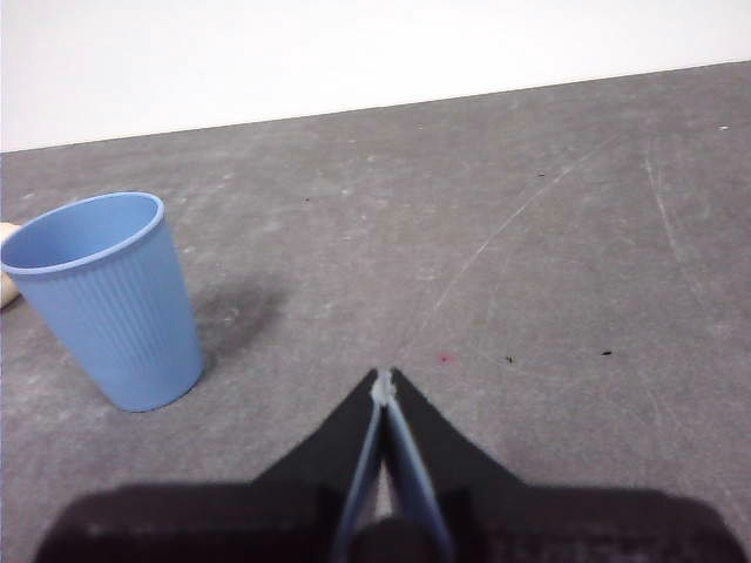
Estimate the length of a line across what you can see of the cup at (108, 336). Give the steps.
Real size ≈ 12.1 cm
Endpoints: (74, 203), (128, 410)
Size in pixels = √((128 - 74)² + (410 - 203)²) = 214 px
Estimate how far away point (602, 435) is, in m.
0.247
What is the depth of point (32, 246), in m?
0.280
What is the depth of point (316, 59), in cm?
69.7
